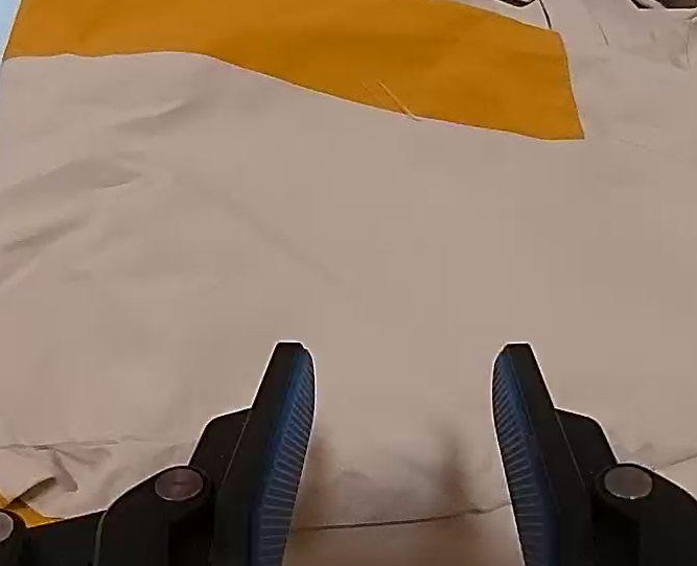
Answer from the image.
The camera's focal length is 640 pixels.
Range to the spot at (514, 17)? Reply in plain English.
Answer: Seen from the camera, the spot at (514, 17) lies at a depth of 303 mm.
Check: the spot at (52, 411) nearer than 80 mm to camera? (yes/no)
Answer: No
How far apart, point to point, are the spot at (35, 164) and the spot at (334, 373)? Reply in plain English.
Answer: Measured point to point, the spot at (35, 164) and the spot at (334, 373) are 137 mm apart.
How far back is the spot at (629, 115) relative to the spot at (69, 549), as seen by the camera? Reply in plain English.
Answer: The distance from the camera to the spot at (629, 115) minus the distance to the spot at (69, 549) comes out to 200 mm.
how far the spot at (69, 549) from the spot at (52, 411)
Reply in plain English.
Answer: In the real scene, the spot at (69, 549) and the spot at (52, 411) are separated by 130 mm, point to point.
